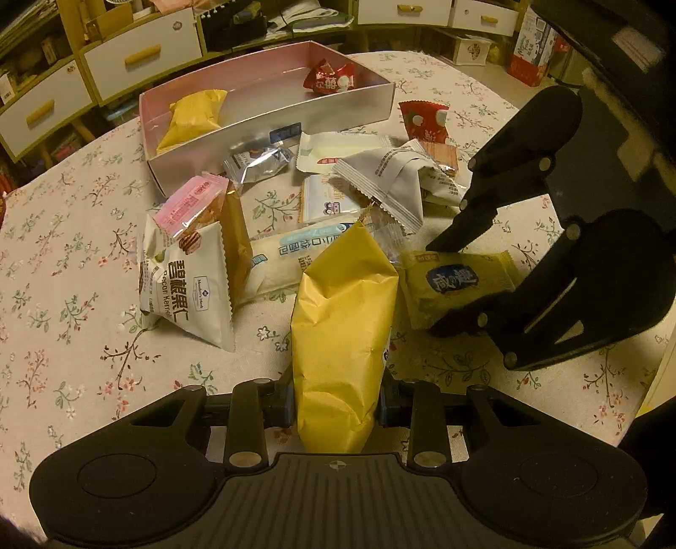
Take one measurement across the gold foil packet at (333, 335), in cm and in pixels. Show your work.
Physical size ≈ 3.9 cm
Edges: (290, 327), (388, 345)
Size in pixels = √((388 − 290)² + (345 − 327)²) = 100 px
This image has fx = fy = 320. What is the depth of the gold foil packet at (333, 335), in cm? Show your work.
Depth = focal length × physical size ÷ size in pixels = 320 × 3.9 ÷ 100 = 12.5 cm
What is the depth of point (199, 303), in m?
0.174
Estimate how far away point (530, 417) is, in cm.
7.0
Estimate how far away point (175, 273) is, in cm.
16.1
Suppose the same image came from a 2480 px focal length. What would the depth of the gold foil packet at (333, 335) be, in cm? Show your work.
Depth = focal length × physical size ÷ size in pixels = 2480 × 3.9 ÷ 100 = 96.7 cm
